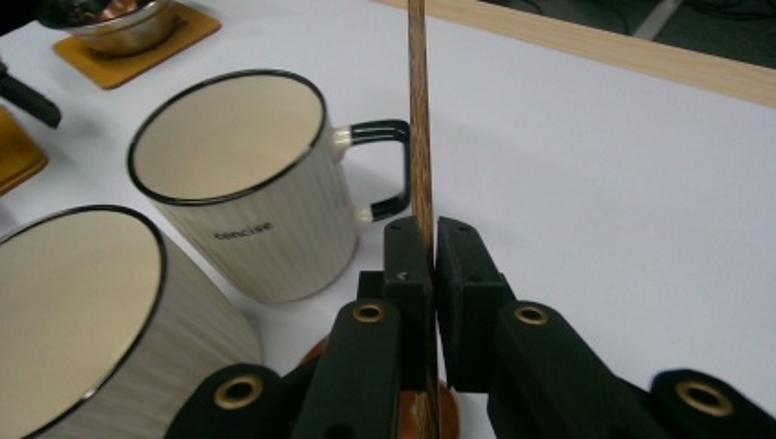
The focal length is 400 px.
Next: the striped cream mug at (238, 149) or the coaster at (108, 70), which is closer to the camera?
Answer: striped cream mug
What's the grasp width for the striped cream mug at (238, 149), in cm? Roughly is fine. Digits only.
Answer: 11
